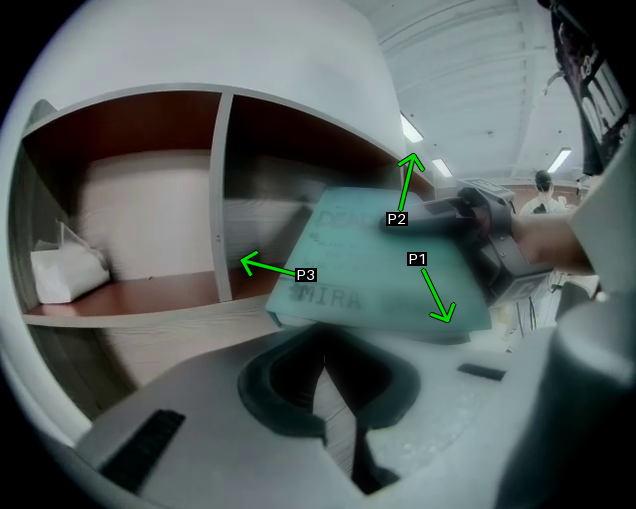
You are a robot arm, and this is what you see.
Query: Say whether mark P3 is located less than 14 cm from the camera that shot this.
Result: no
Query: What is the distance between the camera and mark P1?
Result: about 7.8 cm
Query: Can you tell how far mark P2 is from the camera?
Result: about 275.1 cm
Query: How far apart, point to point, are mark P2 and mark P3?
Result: about 406.1 cm
